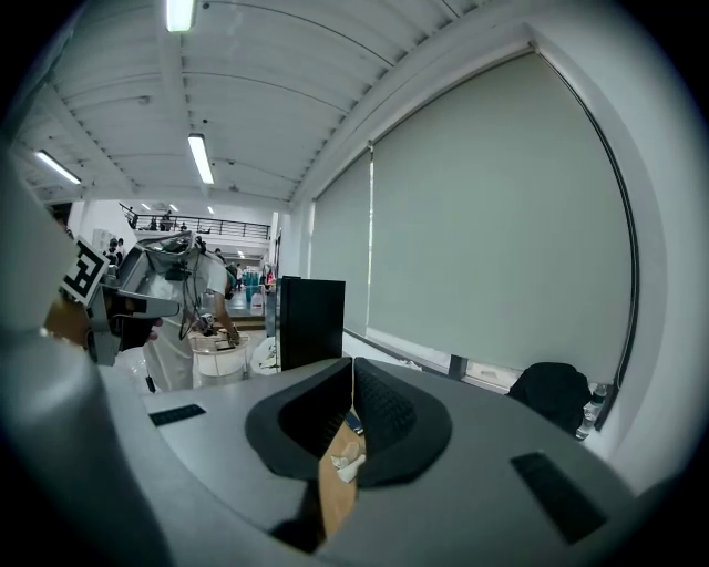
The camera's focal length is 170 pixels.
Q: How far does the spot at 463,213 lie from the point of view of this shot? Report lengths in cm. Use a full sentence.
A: Seen from the camera, the spot at 463,213 lies at a depth of 82.9 cm.
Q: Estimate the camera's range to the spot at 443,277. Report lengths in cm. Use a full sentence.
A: From the viewpoint of this photo, the spot at 443,277 is 94.2 cm away.
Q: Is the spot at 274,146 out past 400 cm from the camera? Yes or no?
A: no
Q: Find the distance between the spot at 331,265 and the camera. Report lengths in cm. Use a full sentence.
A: In this image, the depth of the spot at 331,265 is roughly 221.2 cm.
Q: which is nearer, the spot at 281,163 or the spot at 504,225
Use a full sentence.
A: Between the spot at 504,225 and the spot at 281,163, the nearer to the camera turns out to be the spot at 504,225.
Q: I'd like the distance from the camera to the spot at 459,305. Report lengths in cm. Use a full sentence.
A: The distance from the camera to the spot at 459,305 is 85.4 cm.
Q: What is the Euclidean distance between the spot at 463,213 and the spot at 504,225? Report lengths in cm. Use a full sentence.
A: In the real scene, the spot at 463,213 and the spot at 504,225 are separated by 24.3 cm, point to point.
